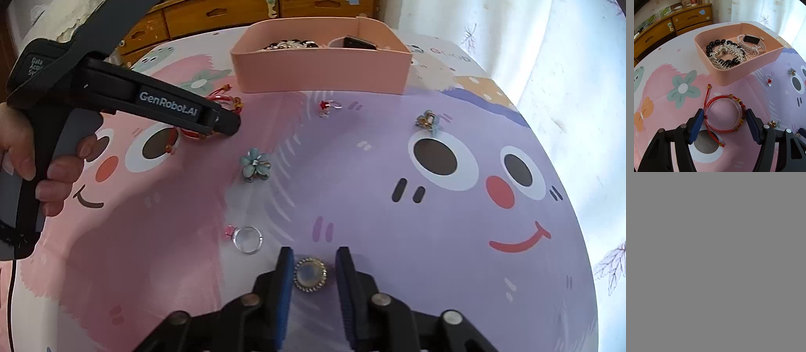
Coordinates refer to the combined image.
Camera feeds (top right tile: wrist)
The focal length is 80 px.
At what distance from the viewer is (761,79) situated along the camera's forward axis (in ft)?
0.487

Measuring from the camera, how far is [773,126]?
0.340ft

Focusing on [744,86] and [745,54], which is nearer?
[744,86]

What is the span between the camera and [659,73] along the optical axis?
6.52 inches

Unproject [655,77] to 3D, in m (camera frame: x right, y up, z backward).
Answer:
(-0.166, 0.023, -0.161)

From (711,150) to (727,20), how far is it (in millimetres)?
626

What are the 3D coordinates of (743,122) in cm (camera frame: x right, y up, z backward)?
(3.7, -5.6, -11.5)

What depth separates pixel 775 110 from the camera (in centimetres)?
12.0

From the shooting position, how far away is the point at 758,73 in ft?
0.509

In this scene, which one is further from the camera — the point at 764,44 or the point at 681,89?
the point at 764,44

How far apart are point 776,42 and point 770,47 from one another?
24 millimetres

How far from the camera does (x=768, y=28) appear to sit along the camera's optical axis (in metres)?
0.280

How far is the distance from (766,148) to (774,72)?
167mm

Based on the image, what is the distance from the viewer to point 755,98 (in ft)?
0.432

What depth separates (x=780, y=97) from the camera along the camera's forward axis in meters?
0.130

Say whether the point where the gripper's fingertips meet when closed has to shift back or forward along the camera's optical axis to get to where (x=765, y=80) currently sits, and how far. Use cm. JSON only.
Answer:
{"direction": "forward", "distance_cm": 1.9}

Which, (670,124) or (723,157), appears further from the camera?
(670,124)

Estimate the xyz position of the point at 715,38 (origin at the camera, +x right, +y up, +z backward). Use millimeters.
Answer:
(-14, 122, -183)

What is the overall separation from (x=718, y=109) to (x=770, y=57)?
14.7cm

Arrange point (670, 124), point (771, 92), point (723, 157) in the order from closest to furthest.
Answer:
point (723, 157) < point (670, 124) < point (771, 92)

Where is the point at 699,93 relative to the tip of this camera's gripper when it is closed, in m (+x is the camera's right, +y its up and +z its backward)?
(-0.042, 0.027, -0.011)

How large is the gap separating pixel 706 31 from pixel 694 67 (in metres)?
0.089

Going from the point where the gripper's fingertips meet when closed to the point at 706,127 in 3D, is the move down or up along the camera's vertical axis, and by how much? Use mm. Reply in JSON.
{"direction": "down", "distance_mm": 24}

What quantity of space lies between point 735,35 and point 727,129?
0.786 feet

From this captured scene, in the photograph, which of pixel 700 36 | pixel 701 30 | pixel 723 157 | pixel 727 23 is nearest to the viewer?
pixel 723 157

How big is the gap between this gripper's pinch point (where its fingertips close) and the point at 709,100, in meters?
0.028

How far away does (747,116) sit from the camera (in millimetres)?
104
